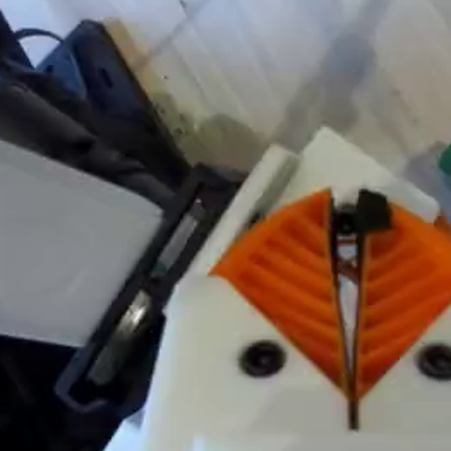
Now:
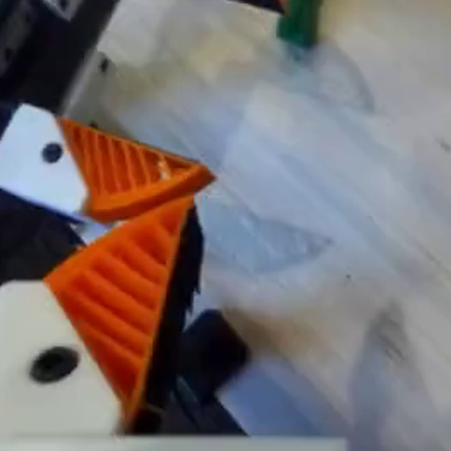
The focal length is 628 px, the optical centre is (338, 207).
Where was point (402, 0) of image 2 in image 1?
out of view
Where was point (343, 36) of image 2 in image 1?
out of view
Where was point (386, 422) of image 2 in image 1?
out of view
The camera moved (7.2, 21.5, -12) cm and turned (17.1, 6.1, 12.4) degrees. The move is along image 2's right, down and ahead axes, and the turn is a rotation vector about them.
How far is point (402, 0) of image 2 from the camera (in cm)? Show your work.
Match in image 1: out of view, so can't triangulate
Depth by eye ≈ 49.9 cm
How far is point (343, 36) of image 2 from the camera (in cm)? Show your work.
Match in image 1: out of view, so can't triangulate
Depth by eye ≈ 50.4 cm
